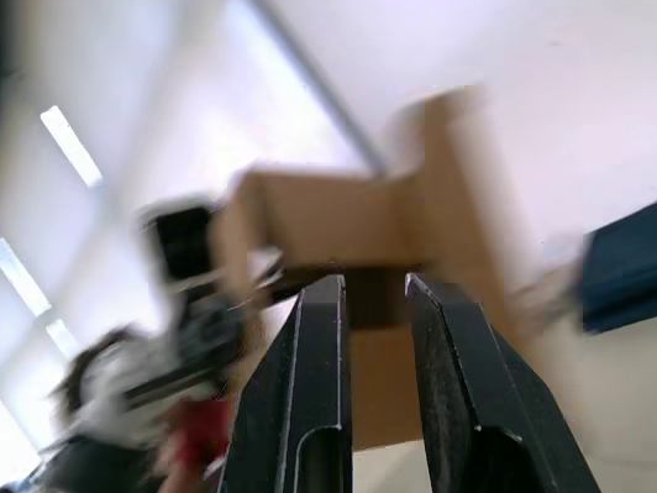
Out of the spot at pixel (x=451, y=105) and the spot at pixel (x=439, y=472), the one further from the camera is the spot at pixel (x=451, y=105).
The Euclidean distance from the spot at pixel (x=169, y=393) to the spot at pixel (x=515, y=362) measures 9.2 inches.
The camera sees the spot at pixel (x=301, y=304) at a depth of 3.1 inches.
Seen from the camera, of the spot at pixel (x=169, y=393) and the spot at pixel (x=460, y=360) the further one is the spot at pixel (x=169, y=393).
